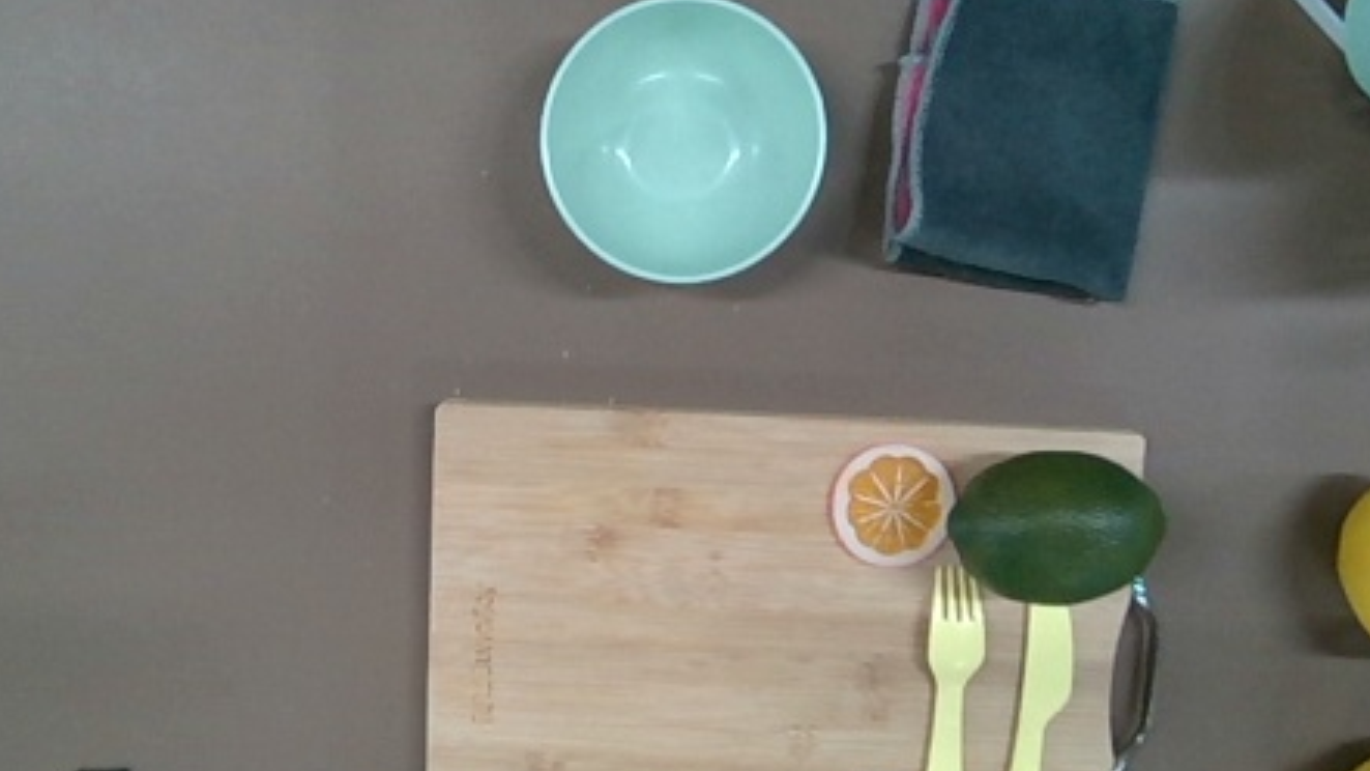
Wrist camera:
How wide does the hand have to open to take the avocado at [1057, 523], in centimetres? That'd be about 8.8 cm.
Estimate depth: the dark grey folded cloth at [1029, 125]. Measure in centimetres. That's 53.5 cm.
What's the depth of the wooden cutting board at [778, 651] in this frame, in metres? About 0.571 m.
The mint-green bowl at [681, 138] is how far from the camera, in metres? That's 0.548 m.
